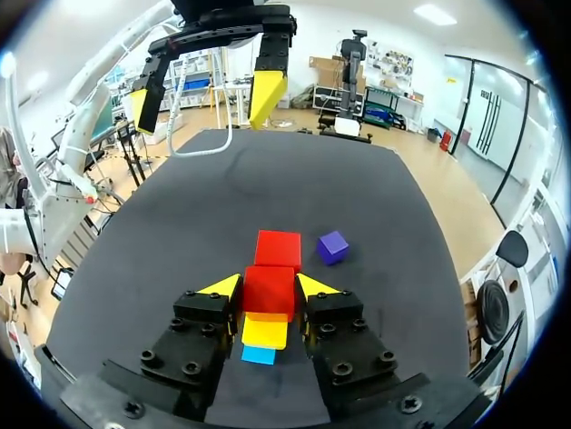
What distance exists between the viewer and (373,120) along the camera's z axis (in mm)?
3218

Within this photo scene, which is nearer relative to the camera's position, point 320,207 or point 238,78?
point 320,207

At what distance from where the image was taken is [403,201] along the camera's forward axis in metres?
0.365

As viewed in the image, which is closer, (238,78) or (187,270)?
(187,270)

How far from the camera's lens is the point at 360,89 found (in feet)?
9.392

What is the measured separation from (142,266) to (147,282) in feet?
0.101

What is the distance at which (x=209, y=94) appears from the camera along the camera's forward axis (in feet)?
11.286

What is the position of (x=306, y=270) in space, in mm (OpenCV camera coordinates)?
(28, 75, 248)

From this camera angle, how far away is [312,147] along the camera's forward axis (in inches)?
19.89

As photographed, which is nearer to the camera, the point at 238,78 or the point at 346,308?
the point at 346,308

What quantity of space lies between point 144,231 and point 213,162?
23.7 cm

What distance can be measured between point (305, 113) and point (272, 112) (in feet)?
2.055

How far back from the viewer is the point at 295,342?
0.179 metres

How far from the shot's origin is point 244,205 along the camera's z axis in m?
0.328

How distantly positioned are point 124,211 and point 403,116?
4791 mm

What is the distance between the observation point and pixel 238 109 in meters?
2.498

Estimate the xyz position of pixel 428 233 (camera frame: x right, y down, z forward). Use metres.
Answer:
(0.284, 0.040, 0.302)

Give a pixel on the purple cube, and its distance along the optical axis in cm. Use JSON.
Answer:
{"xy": [332, 246], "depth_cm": 24.3}
